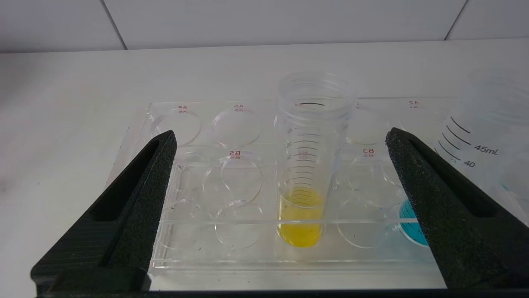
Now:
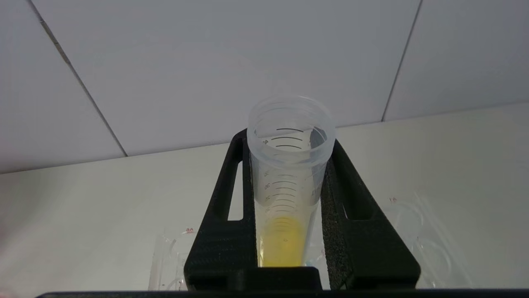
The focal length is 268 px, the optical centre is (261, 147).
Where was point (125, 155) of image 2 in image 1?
[125, 47]
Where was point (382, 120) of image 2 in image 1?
[445, 38]
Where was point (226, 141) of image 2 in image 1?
[245, 43]
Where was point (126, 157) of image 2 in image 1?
[125, 50]
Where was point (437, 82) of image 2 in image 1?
out of view
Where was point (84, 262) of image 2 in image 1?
[61, 150]
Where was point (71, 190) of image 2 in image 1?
[59, 77]
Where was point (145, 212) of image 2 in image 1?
[138, 107]
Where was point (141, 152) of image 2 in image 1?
[143, 47]
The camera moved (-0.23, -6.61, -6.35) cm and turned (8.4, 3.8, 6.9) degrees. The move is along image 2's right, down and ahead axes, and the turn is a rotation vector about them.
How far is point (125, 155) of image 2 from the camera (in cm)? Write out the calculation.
Same point in image 1: (125, 47)
Lens distortion: small
Corrected for the turn = (125, 47) rotated by (-8.4, -3.8, -6.9) degrees = (99, 105)
Parallax in y = 105 − 155 = -50 px
Pixels from centre = 105 − 147 = -42 px
Depth = (focal length × move down − pixels from centre × move ahead) ÷ parallax = (268 × (-6.61) − (-42) × (-6.35)) ÷ (-50) = (-1771.48 − 266.7) ÷ (-50) = -2038.18 ÷ (-50) = 40.8 cm
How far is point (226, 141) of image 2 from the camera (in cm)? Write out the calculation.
Same point in image 1: (245, 43)
Lens distortion: small
Corrected for the turn = (245, 43) rotated by (-8.4, -3.8, -6.9) degrees = (219, 89)
Parallax in y = 89 − 141 = -52 px
Pixels from centre = 89 − 147 = -58 px
Depth = (focal length × move down − pixels from centre × move ahead) ÷ parallax = (268 × (-6.61) − (-58) × (-6.35)) ÷ (-52) = (-1771.48 − 368.3) ÷ (-52) = -2139.78 ÷ (-52) = 41.1 cm
